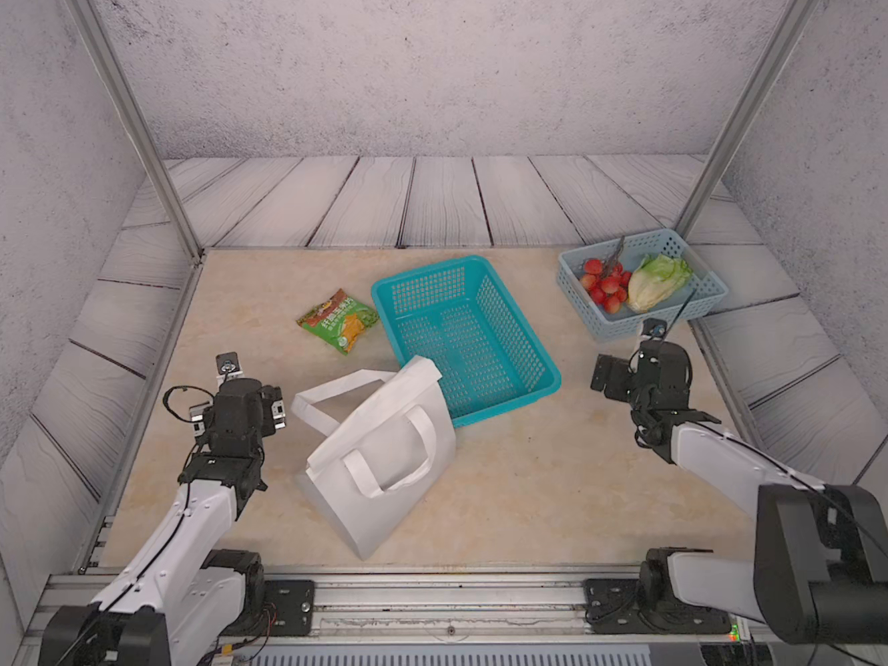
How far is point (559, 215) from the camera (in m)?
1.20
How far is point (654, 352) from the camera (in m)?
0.70
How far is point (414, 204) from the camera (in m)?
1.18
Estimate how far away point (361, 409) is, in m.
0.69
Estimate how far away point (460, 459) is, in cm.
89.8
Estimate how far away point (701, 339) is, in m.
1.09
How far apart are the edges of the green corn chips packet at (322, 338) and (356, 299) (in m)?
0.11
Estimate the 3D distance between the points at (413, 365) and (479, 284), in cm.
39.2
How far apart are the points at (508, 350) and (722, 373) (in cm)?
46.9
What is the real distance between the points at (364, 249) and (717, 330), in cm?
82.0
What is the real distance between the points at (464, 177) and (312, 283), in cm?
42.6
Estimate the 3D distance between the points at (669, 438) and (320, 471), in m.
0.45
